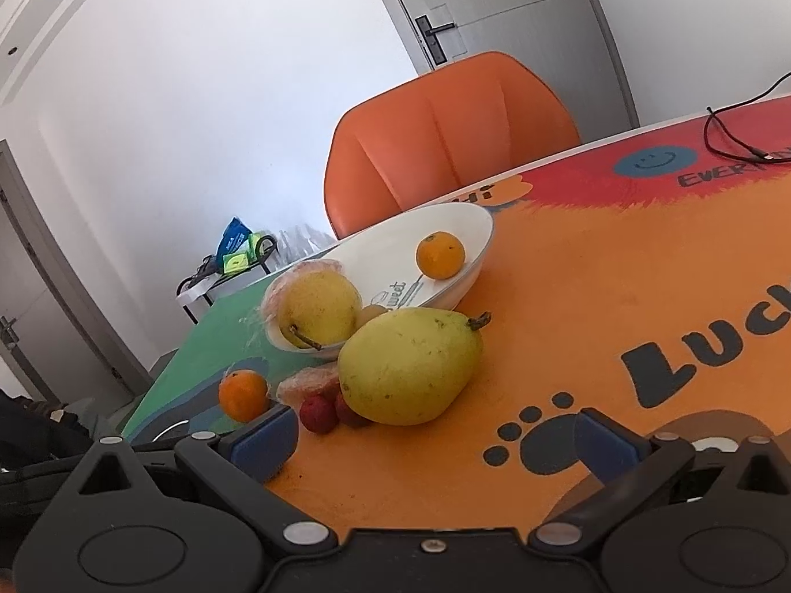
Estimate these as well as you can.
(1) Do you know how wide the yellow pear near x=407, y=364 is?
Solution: 69 mm.
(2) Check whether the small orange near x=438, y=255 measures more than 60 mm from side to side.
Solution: No.
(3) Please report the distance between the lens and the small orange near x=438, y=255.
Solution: 332 mm.
